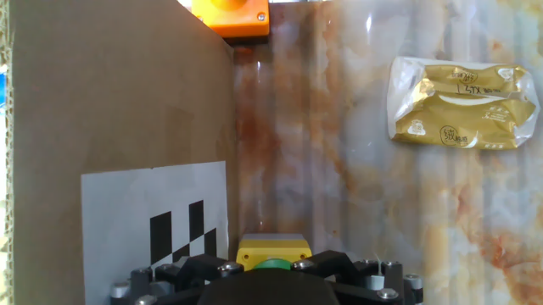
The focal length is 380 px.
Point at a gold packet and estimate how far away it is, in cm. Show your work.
Location: (462, 105)
Edges: (460, 146), (466, 63)
Size in the image = sqrt((466 - 460)**2 + (146 - 63)**2) = 83 px
Actual size ~ 8.7 cm
Depth = focal length * actual size / size in the image = 380 * 8.7 / 83 = 39.8 cm
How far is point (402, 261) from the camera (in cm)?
42.4
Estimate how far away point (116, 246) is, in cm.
20.0
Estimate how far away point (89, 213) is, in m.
0.179
